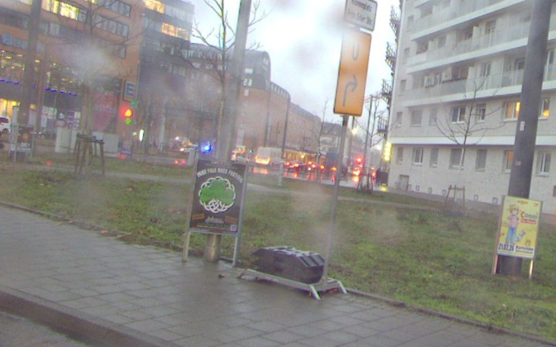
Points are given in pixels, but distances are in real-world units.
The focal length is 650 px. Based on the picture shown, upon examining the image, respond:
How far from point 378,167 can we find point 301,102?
3.50 ft

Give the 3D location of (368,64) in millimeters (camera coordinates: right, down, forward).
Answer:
(1007, -1163, 7210)

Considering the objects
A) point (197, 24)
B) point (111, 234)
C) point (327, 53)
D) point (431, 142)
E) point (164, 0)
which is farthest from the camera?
point (431, 142)

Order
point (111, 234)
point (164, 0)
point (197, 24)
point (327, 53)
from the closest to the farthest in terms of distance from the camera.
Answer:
point (327, 53)
point (111, 234)
point (197, 24)
point (164, 0)

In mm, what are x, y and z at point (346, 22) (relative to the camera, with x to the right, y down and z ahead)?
(724, -1512, 6811)

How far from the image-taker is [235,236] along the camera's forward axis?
852cm

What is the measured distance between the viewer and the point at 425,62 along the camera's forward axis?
169ft

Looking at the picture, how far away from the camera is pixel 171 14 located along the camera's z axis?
12993 millimetres

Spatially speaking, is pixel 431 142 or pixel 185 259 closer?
pixel 185 259

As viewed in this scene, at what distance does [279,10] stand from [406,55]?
5264cm

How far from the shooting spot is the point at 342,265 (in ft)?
30.7

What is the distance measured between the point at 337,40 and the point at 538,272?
5790 millimetres

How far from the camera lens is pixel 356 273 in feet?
28.9

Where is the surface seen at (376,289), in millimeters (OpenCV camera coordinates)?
(1202, 1376, 7931)

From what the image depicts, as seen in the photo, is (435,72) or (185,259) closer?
(185,259)

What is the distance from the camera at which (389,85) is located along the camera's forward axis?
7040mm

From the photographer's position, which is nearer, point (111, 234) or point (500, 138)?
point (111, 234)

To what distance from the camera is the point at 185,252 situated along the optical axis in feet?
27.7

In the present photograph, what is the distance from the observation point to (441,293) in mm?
7886

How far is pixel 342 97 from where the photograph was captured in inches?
273

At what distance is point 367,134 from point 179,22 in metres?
7.03

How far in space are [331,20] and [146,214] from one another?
623 centimetres

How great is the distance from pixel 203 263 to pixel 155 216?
404 centimetres
